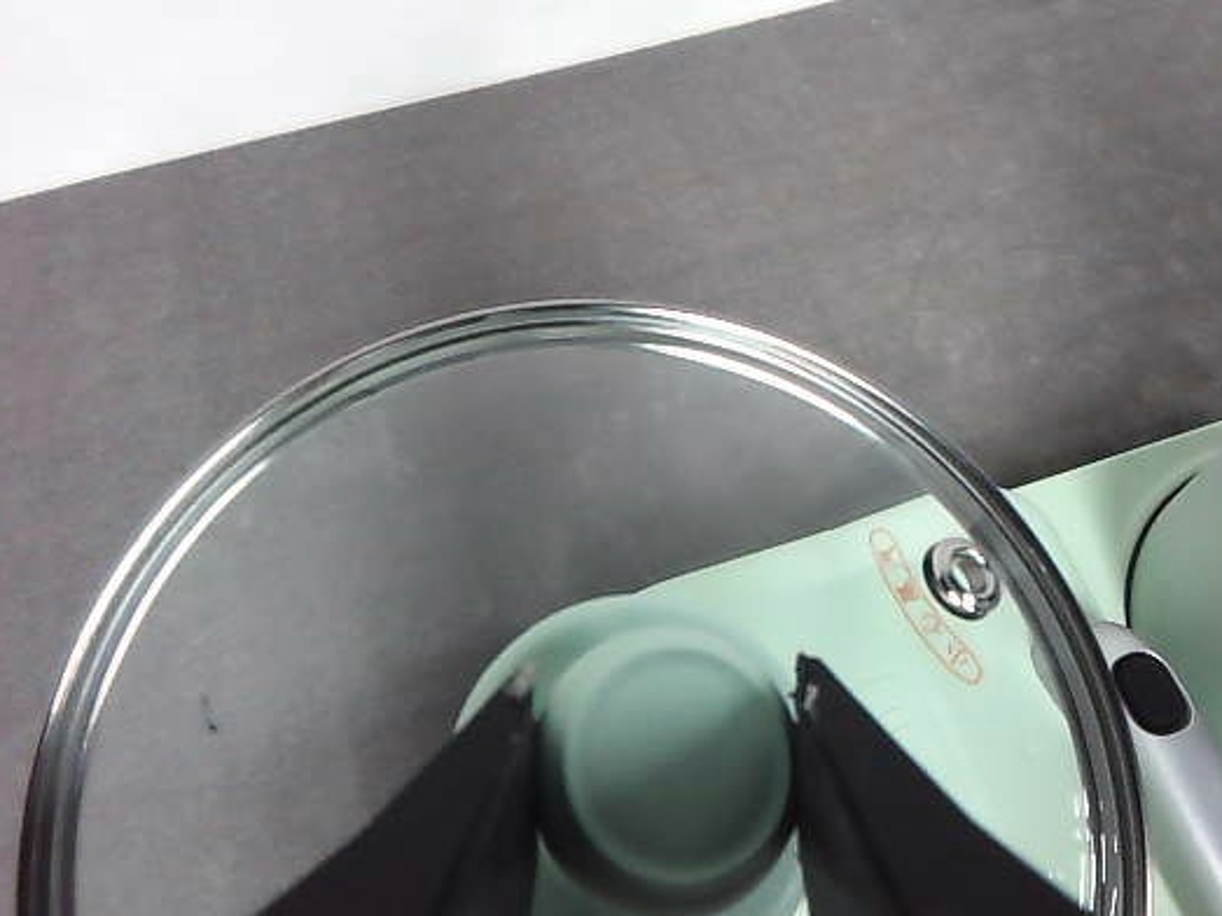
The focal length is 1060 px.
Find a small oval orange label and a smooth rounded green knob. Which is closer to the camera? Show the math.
Small oval orange label: pixel (945, 646), depth ≈ 18.2 cm
Smooth rounded green knob: pixel (664, 774), depth ≈ 10.5 cm
Compare the depths: 10.5 < 18.2
Answer: smooth rounded green knob
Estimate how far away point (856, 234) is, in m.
0.52
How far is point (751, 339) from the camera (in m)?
0.19
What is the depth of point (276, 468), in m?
0.17
